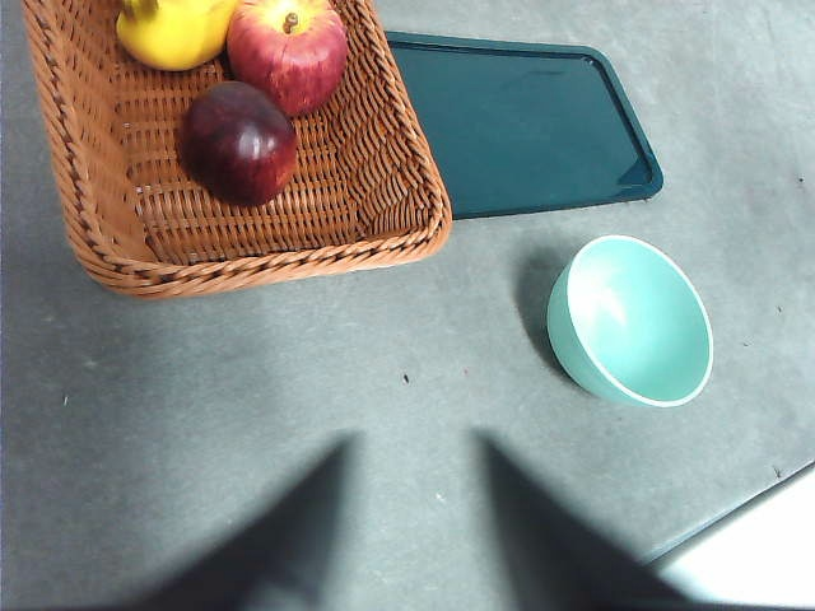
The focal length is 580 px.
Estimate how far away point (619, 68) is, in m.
0.579
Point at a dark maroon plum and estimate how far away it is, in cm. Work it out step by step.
Position in the image: (238, 141)
Opposite edges: (204, 186), (272, 102)
Span in the image = √((272 - 204)² + (186 - 102)²) = 108 px
Real span ≈ 5.9 cm
Distance = focal length × real span / span in the image = 580 × 5.9 / 108 = 31.7 cm
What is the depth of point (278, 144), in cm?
30.4
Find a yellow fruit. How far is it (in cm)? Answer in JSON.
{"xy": [172, 31], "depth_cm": 30.3}
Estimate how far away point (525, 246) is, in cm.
44.2
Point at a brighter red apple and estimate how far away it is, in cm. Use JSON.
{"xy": [289, 52], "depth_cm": 32.3}
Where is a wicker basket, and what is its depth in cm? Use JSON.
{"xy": [383, 243], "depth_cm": 31.3}
